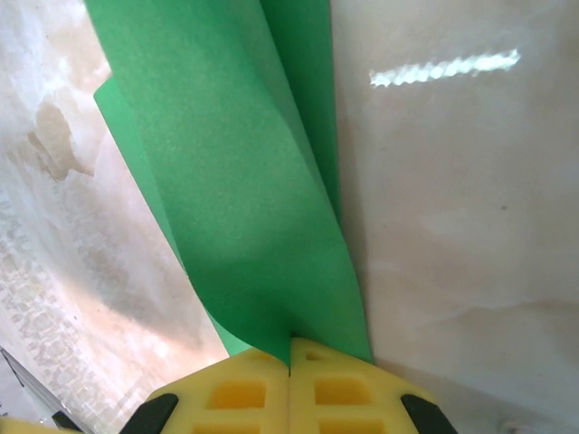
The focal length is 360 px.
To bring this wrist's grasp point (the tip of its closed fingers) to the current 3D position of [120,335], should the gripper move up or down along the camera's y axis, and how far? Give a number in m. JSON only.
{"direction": "down", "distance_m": 0.021}

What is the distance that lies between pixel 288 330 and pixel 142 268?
71 millimetres

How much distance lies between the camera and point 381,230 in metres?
0.062

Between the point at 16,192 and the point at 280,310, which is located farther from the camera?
the point at 16,192

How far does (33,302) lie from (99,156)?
0.217 m

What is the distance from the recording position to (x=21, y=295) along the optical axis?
0.280 metres

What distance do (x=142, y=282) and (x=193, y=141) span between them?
8.9cm

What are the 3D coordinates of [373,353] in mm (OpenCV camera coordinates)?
(18, 28, 75)

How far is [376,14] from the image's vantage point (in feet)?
0.159

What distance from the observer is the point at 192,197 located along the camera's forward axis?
0.064 m

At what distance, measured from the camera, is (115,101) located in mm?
93

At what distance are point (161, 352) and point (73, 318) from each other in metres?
0.101

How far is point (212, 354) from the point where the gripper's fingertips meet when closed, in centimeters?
4.0

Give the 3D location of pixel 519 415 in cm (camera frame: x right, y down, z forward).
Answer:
(3.9, 3.3, 6.0)

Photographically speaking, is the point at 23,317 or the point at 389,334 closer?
the point at 389,334

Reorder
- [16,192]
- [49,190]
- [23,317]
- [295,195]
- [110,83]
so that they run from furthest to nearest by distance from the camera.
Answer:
[23,317], [16,192], [49,190], [110,83], [295,195]

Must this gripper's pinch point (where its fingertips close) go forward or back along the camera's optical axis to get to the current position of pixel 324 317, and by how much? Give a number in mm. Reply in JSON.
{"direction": "back", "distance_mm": 19}

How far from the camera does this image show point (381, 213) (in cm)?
6.1

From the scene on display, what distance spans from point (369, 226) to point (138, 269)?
0.319 ft

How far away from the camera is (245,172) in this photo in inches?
2.38

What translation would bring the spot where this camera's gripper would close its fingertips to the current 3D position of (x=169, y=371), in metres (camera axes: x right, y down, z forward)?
(-0.052, 0.029, 0.059)

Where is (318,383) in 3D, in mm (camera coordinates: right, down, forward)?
(6, 32, 69)

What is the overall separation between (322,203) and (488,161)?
2.6cm

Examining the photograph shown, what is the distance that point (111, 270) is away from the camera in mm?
145

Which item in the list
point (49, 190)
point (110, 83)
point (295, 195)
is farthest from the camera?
point (49, 190)

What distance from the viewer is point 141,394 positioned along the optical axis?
19.4cm

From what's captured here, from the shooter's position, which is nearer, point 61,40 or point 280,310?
point 280,310
